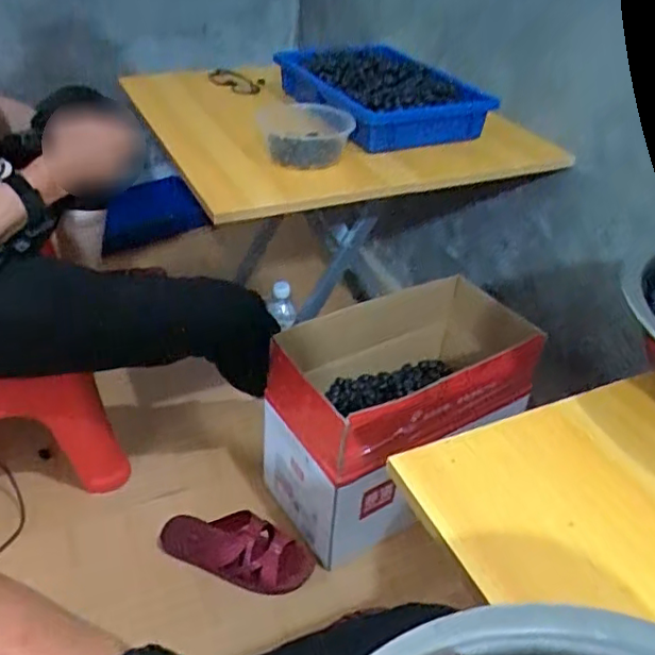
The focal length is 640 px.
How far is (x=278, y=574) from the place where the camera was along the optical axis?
0.937 m

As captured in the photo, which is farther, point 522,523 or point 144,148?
point 144,148

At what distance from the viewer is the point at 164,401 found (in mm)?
1219

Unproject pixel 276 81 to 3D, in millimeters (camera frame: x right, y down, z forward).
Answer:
(-106, -515, 1348)

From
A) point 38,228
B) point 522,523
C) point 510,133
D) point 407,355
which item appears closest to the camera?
point 522,523

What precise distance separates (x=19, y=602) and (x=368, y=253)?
1444 mm

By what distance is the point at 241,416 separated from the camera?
1193 mm

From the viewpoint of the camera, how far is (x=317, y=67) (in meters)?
1.143

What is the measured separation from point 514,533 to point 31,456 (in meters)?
0.869

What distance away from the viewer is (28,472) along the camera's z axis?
3.505ft

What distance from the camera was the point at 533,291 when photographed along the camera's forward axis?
1.168 m

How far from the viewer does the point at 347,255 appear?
1180mm

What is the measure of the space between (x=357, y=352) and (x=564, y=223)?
1.366 ft

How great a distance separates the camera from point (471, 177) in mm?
975

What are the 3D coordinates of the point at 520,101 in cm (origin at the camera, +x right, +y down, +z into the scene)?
(33.5, -39.3, 112.0)

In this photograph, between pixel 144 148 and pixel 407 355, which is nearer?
pixel 407 355

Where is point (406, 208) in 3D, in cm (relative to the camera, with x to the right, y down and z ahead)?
(18.9, -28.3, 153.7)

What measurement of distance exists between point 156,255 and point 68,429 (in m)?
0.875

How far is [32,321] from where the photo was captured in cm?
86.2

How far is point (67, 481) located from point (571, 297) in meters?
0.919

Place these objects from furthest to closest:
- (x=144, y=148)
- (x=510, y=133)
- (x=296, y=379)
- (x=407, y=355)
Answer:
(x=144, y=148) > (x=407, y=355) > (x=510, y=133) > (x=296, y=379)

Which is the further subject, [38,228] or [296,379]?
[296,379]

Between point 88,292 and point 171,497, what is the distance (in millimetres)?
383
